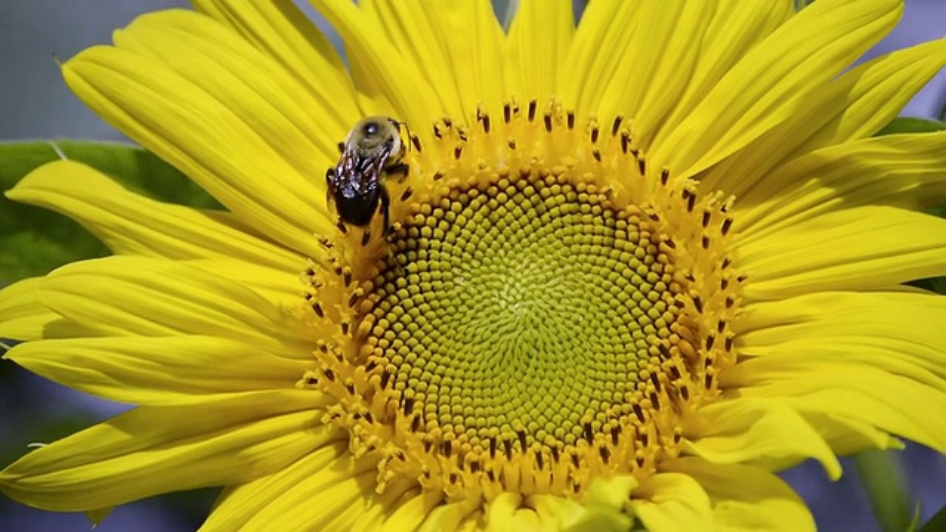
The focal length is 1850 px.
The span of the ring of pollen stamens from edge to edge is 2.5 in.
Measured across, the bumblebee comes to 0.4 in.
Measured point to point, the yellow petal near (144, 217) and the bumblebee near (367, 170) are 1.3 in apart.
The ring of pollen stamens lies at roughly 10.5 in from the camera.
